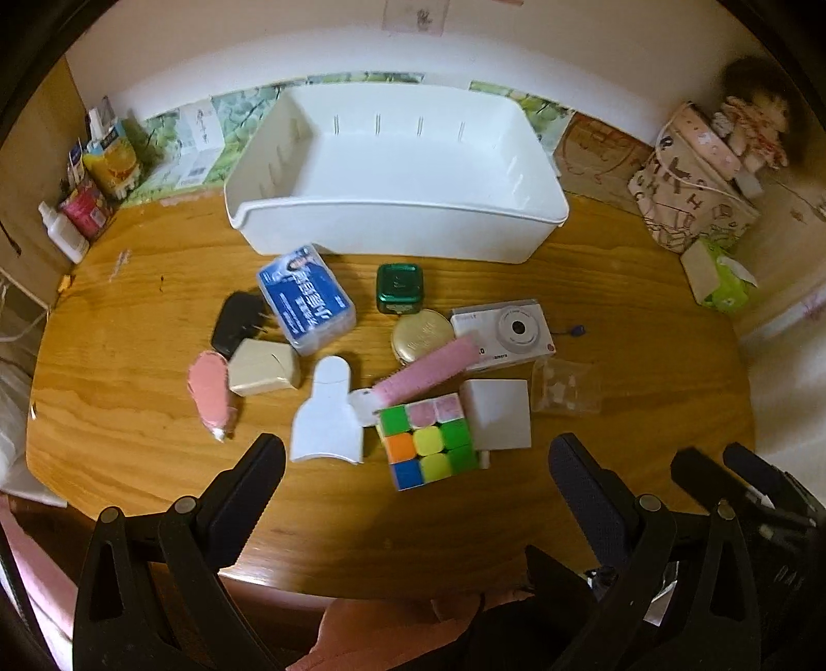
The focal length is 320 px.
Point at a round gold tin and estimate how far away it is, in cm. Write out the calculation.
Location: (421, 335)
Edges: (392, 347), (446, 318)
Apparent span = sqrt((446 - 392)^2 + (347 - 318)^2) = 61 px
Real span: about 5.2 cm
Distance from the camera = focal length * real span / apparent span = 320 * 5.2 / 61 = 27.3 cm
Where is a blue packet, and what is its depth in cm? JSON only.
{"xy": [307, 299], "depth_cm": 24.3}
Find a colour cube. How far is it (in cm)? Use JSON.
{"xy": [428, 441], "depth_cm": 19.4}
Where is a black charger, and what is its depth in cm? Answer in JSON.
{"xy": [235, 322], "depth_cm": 24.0}
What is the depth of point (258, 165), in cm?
27.0
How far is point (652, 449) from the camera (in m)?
0.26
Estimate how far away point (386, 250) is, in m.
0.29
